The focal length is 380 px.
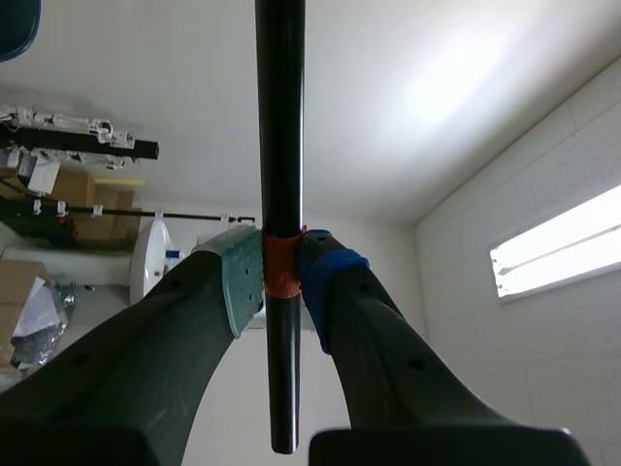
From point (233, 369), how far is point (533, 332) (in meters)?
1.71

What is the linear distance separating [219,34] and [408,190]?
62.03 inches

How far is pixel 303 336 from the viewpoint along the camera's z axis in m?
2.61

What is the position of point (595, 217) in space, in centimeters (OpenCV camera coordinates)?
(112.2, -5.2, 151.0)

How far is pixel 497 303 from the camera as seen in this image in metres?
2.06

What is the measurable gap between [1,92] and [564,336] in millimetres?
2632

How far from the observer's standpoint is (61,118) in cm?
156.7

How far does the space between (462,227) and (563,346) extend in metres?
0.96

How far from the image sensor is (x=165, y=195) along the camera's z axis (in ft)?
8.21

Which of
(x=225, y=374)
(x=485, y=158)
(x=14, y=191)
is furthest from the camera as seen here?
(x=225, y=374)

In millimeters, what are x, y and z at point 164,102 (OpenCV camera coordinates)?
(-674, -569, 1672)

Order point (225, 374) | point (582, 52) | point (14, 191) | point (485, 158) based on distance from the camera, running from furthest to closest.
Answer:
point (225, 374) → point (485, 158) → point (14, 191) → point (582, 52)

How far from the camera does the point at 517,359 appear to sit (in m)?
1.88

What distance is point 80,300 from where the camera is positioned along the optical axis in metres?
2.28

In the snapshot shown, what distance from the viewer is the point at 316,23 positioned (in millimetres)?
1327

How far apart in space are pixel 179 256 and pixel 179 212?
1.159ft

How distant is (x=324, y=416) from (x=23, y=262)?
6.397ft

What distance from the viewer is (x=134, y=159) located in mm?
1793

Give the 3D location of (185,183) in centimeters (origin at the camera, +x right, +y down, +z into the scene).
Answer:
(-81.1, -29.6, 235.1)

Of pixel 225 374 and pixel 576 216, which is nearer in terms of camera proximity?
pixel 576 216

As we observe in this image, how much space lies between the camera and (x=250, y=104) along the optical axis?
5.574 feet

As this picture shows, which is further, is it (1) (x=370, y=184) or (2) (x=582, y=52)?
(1) (x=370, y=184)

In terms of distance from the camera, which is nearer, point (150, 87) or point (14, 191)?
point (150, 87)
